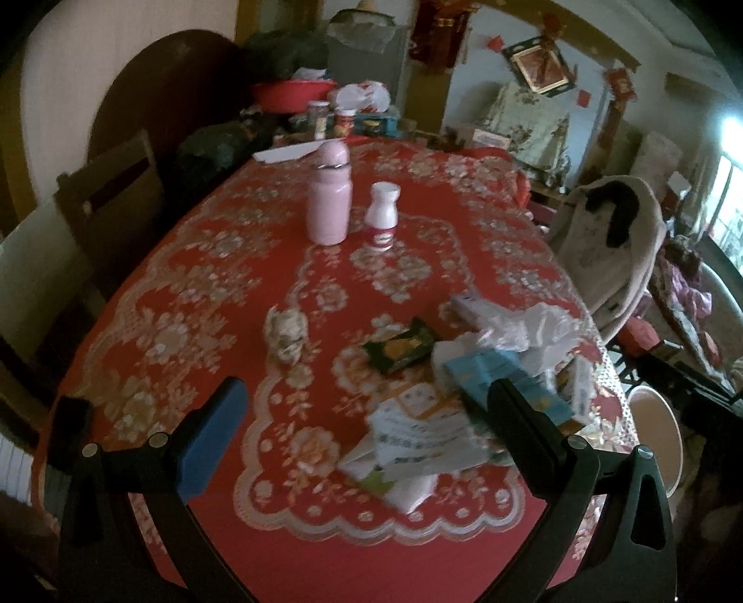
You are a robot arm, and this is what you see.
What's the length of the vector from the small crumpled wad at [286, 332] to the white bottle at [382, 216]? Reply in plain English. The straight-line distance between the small crumpled wad and the white bottle is 24.3 cm.
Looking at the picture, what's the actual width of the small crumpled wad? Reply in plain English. The real width of the small crumpled wad is roughly 4.6 cm.
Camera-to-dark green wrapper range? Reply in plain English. From where the picture was taken, the dark green wrapper is about 30.4 cm away.
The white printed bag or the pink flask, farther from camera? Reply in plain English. Of the white printed bag and the pink flask, the one with the larger depth is the pink flask.
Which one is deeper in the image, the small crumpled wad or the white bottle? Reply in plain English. Between the white bottle and the small crumpled wad, the more distant from the lens is the white bottle.
